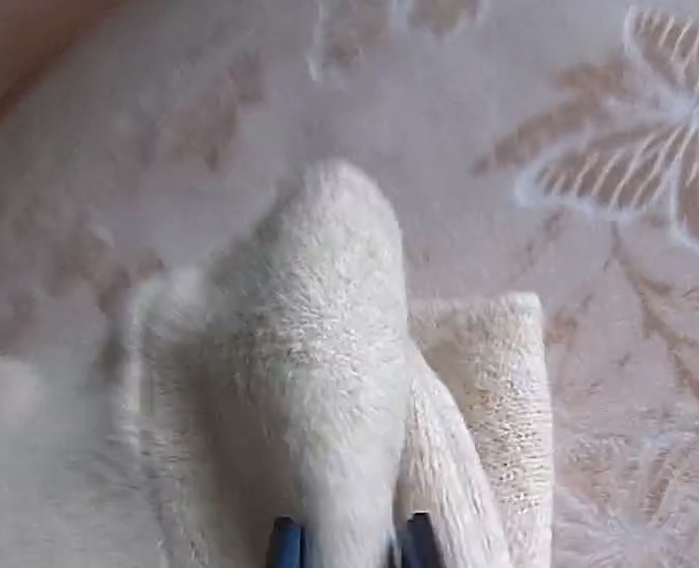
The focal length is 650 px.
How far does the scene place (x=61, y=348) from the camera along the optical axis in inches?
13.52

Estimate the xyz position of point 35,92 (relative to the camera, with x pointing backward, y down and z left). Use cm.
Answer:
(-74.7, -26.0, 40.1)

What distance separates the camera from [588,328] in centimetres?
18.4

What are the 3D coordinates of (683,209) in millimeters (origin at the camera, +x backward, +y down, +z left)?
(-189, -27, -107)

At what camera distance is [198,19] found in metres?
0.527

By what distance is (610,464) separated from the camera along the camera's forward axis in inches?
6.21

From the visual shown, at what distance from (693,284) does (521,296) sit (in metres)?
0.053

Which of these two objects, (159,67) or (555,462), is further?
(159,67)

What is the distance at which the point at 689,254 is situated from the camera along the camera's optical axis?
179 mm

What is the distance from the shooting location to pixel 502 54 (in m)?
0.280

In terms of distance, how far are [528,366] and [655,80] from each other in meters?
0.134

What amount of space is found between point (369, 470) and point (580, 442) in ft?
0.233

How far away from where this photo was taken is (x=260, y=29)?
0.435 meters

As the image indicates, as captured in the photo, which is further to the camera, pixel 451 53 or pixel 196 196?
pixel 196 196

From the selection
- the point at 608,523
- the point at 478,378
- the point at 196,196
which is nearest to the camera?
the point at 608,523

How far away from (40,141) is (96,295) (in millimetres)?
337

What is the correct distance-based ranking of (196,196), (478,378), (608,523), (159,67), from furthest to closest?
(159,67) > (196,196) > (478,378) > (608,523)

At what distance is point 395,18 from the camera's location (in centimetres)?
34.7

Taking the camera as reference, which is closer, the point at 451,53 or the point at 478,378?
the point at 478,378

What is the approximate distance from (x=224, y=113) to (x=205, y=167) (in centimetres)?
4.7

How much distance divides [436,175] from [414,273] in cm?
4.8

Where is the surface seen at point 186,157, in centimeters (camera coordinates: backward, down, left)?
(-38.0, -7.8, 9.7)

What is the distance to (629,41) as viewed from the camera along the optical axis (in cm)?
24.4
